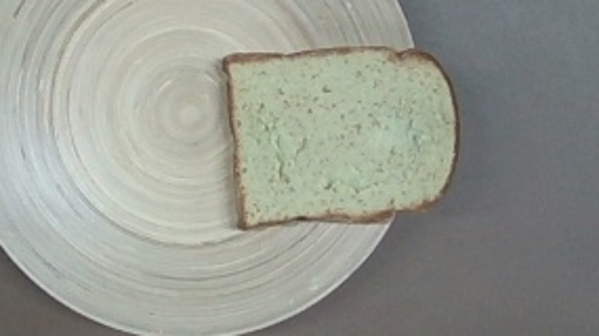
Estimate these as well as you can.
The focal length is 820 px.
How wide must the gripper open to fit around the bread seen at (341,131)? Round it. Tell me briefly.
Approximately 0.14 meters.
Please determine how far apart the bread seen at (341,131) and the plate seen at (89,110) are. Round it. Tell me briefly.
It comes to 0.17 meters.
